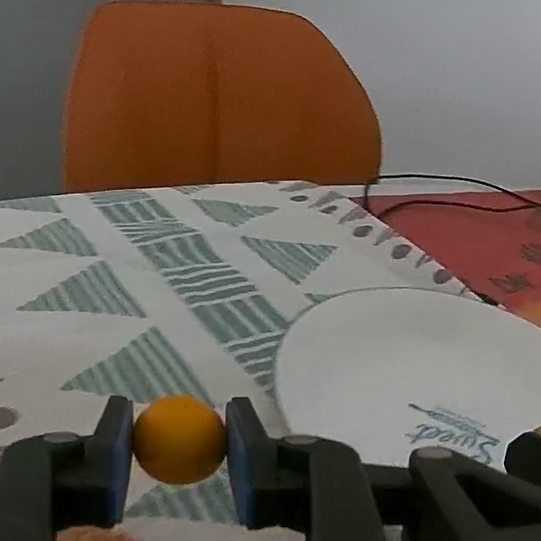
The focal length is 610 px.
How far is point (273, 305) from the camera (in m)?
0.41
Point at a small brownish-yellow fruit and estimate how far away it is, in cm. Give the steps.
Position in the image: (178, 432)
Edges: (179, 395), (179, 483)
Apparent span = 483 - 395 = 88 px
Real span ≈ 2.0 cm
Distance from the camera = focal length · real span / apparent span = 610 · 2.0 / 88 = 13.9 cm
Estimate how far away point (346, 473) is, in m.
0.09
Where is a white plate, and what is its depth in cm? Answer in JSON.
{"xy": [387, 372], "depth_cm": 33.6}
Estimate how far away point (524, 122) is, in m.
0.88
